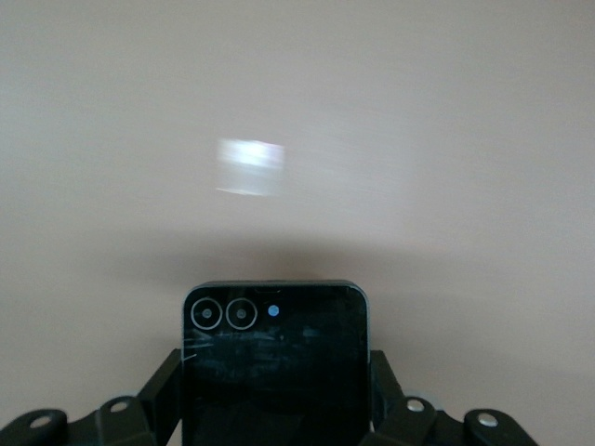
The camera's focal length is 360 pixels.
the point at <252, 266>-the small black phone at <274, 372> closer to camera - The small black phone at <274, 372>.
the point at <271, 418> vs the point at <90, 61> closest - The point at <271, 418>.
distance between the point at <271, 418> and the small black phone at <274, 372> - 0.6 inches.
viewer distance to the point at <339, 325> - 5.3 inches.
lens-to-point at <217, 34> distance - 7.9 inches.
